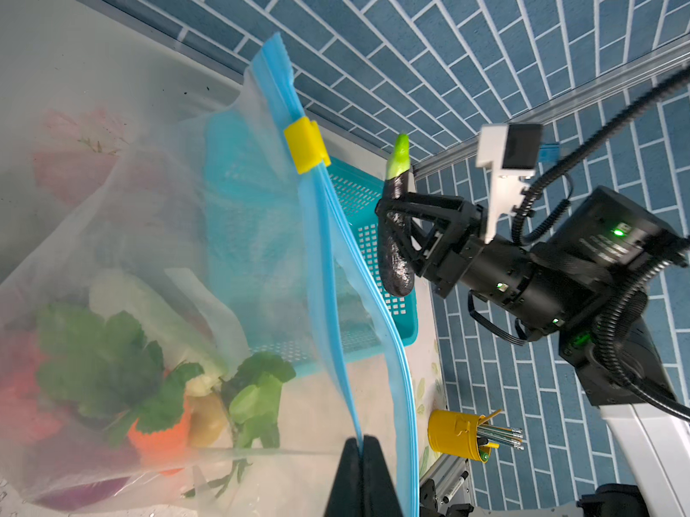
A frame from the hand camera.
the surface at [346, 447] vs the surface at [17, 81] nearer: The surface at [346, 447]
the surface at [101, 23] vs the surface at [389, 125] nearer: The surface at [101, 23]
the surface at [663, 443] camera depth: 0.219 m
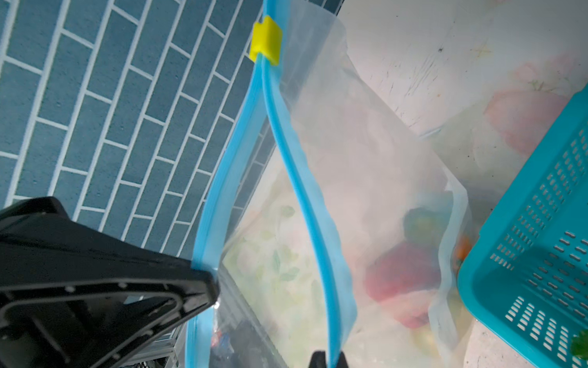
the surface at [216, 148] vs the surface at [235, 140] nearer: The surface at [235, 140]
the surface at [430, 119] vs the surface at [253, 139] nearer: The surface at [253, 139]
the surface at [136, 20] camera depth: 0.475 m
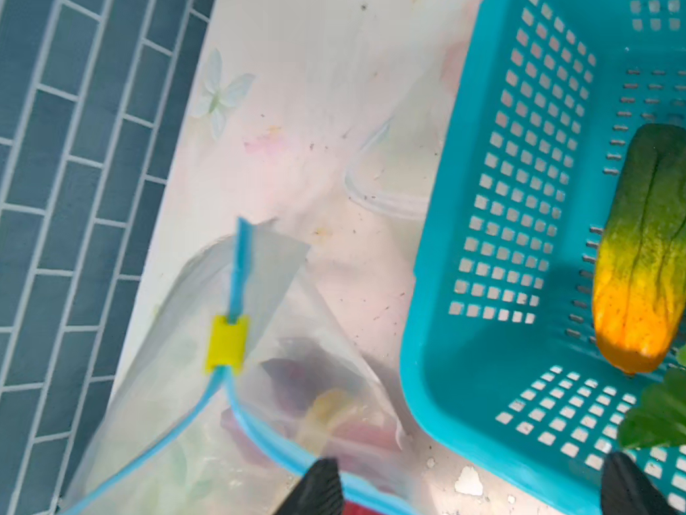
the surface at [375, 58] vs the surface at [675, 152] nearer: The surface at [675, 152]
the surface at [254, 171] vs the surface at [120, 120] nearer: The surface at [254, 171]
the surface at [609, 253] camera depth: 0.209 m
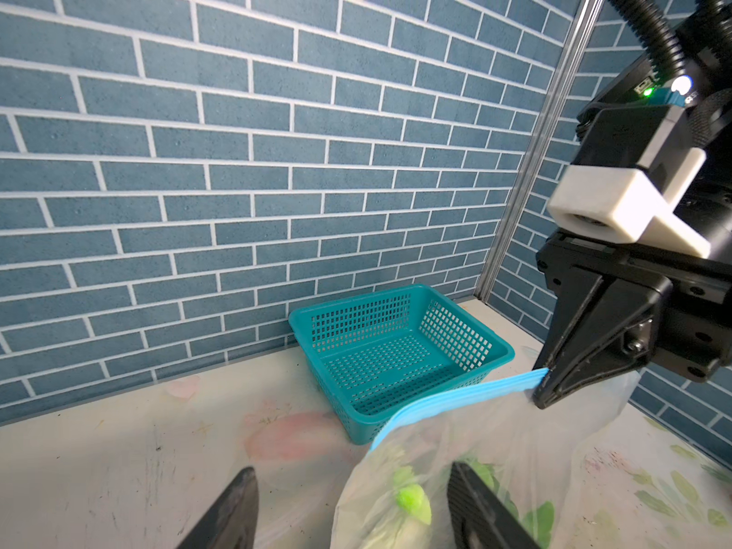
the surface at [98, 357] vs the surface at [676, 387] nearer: The surface at [98, 357]
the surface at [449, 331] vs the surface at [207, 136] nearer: The surface at [207, 136]
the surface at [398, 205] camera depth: 0.671 m
